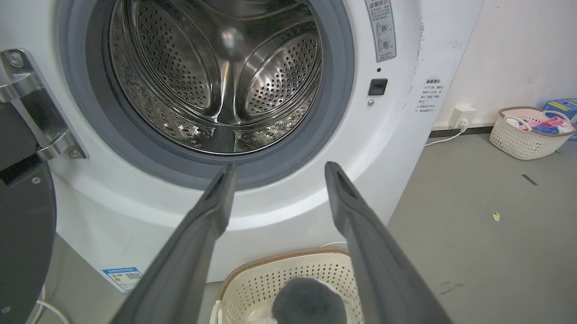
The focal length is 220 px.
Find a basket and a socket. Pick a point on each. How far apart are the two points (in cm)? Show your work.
Basket: pixel (521, 147), depth ≈ 88.7 cm
Socket: pixel (463, 111), depth ≈ 94.5 cm
Gap across the image ≈ 28.1 cm
Depth gap = 94.5 - 88.7 = 5.8 cm
Straight-line distance = sqrt(gap across the image^2 + depth gap^2) = sqrt(28.1^2 + 5.8^2) = 28.7 cm
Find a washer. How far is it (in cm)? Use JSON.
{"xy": [277, 86], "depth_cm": 66.9}
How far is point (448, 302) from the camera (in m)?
0.496
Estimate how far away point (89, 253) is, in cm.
39.5
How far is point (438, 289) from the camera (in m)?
0.521
